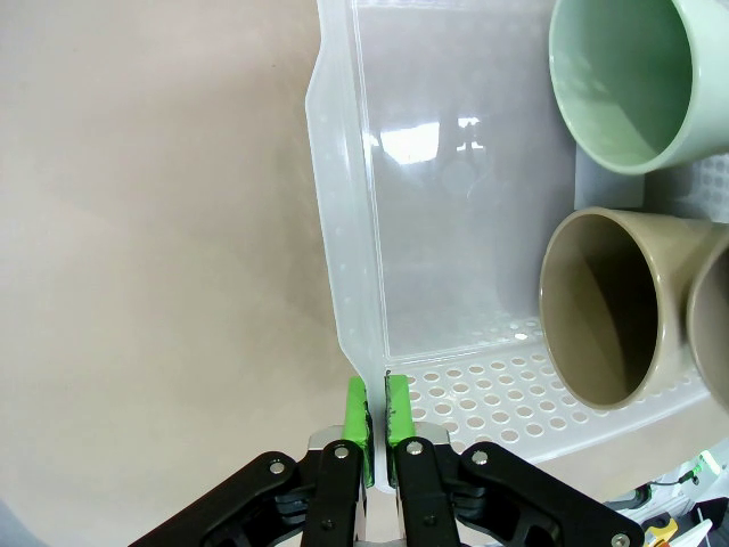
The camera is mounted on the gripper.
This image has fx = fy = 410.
From where this photo was taken, how far away is pixel <419, 54>?
(a) 10 inches
(b) 6 inches
(b) 6 inches

What's the camera-distance offset of pixel <39, 417> beyond pixel <357, 327>?
(a) 7 inches
(b) 2 inches
(c) 4 inches
(d) 13 inches
(c) 4 inches

Estimate the extra distance from the camera to pixel <411, 374> compared with pixel <209, 105>.
(a) 1 inch
(b) 2 inches
(c) 4 inches
(b) 2 inches

depth of pixel <546, 446>
(a) 6 inches
(b) 43 inches
(c) 22 inches
(d) 12 inches
(a) 6 inches

